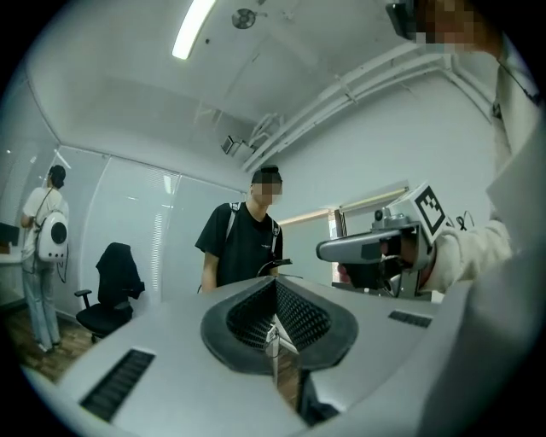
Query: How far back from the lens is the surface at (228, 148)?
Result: 2.08 meters.
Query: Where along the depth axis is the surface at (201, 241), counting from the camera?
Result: 0.58 meters.
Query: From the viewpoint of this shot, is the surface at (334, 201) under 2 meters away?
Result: Yes.
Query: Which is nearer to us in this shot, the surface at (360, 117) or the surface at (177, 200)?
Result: The surface at (360, 117).
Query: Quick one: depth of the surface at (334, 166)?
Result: 1.31 meters.
